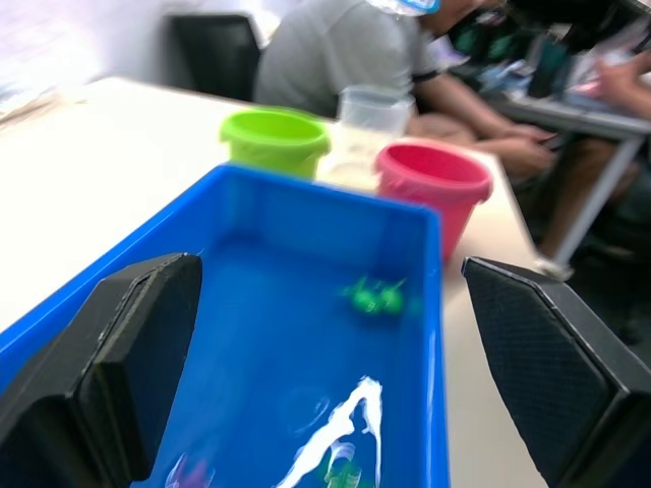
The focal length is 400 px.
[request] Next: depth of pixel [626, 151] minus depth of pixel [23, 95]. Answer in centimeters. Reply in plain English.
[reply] Pixel [626, 151] sits deeper in the scene than pixel [23, 95], by 59.3 cm.
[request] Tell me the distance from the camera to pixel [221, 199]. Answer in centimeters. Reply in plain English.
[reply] The camera's distance to pixel [221, 199] comes out to 33.8 cm.
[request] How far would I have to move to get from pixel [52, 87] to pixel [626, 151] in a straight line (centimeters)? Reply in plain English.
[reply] The distance of pixel [52, 87] from pixel [626, 151] is about 151.4 cm.
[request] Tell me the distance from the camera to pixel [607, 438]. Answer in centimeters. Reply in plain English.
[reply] Along the camera's viewing axis, pixel [607, 438] is 5.8 cm out.
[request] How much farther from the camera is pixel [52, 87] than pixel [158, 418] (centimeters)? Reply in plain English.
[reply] The difference in camera distance, pixel [52, 87] minus pixel [158, 418], is 60.8 cm.
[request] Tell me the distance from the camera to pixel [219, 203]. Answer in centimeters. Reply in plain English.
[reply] Along the camera's viewing axis, pixel [219, 203] is 33.5 cm out.
